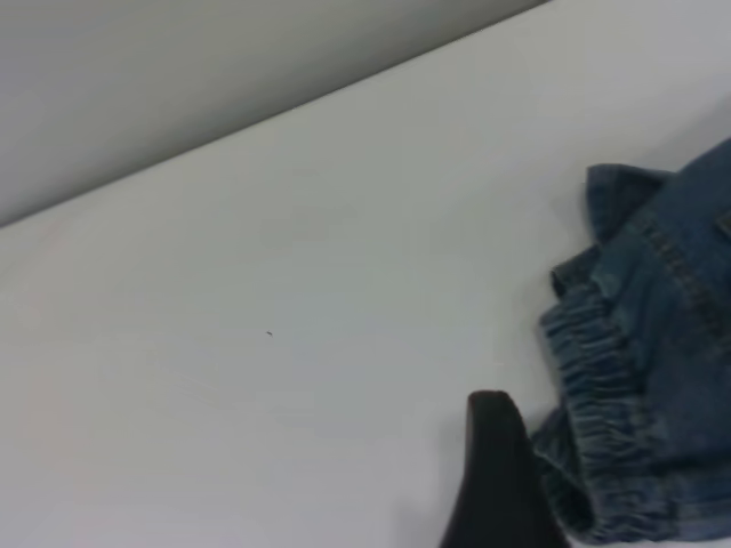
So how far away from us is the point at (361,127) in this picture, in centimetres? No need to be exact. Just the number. 52
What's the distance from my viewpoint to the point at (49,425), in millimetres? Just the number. 507
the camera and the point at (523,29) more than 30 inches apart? no
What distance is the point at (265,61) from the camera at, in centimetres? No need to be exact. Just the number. 53
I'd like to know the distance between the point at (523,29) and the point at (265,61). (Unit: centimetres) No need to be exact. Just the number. 19
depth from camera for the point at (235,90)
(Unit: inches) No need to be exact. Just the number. 22
